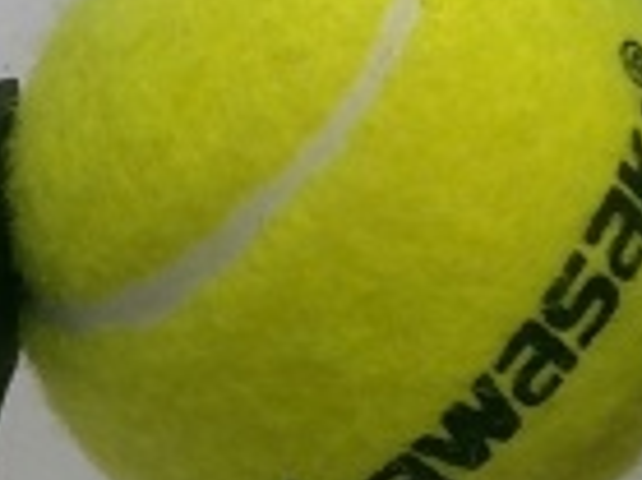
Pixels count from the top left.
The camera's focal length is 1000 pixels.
### Is the surface at (459, 140) less than 2 in out from the lens? Format: JSON
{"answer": false}

### At what distance from the camera does the surface at (71, 297) appear? [inches] Format: JSON
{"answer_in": 3.7}

### I need to know: is the surface at (117, 436) over 5 in from the camera? Format: JSON
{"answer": false}

### What's the distance from my viewpoint to the surface at (330, 454)? [inches] Format: JSON
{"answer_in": 3.4}

### What's the straight distance from the surface at (459, 140) over to the surface at (570, 413)? [inches] Format: JSON
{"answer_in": 1.0}

